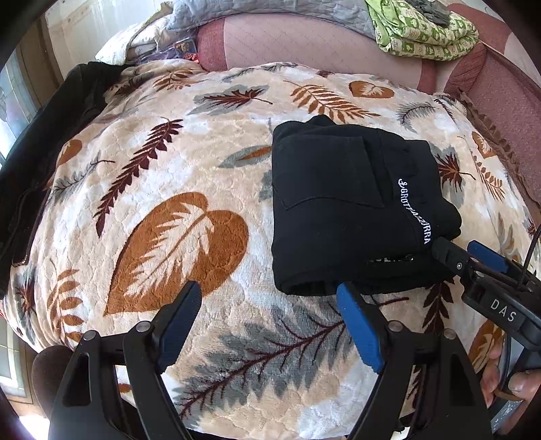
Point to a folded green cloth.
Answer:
(422, 26)

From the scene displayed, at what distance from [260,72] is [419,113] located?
0.379m

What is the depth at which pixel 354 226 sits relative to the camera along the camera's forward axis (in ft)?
0.433

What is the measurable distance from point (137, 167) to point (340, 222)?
266 millimetres

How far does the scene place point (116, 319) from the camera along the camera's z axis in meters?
0.138

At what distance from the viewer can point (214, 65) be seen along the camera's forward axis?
462mm

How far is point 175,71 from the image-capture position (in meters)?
0.412

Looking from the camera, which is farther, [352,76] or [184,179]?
[352,76]

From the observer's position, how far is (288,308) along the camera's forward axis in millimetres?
150

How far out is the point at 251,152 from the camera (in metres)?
0.245

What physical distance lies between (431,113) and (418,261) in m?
0.454

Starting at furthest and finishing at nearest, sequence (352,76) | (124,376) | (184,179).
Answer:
(352,76), (184,179), (124,376)

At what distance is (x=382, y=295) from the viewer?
0.495ft

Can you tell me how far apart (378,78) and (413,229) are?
0.575m

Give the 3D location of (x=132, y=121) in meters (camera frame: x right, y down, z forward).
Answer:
(-0.249, -0.192, 0.282)

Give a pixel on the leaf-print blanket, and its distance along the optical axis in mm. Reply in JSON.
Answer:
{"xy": [176, 176], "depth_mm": 227}

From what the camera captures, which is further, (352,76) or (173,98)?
(352,76)

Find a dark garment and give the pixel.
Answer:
(40, 142)

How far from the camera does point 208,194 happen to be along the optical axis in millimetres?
210

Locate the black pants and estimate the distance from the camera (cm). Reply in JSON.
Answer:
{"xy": [351, 206], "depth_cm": 14.0}

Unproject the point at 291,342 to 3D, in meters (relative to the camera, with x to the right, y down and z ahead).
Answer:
(0.016, 0.085, 0.137)
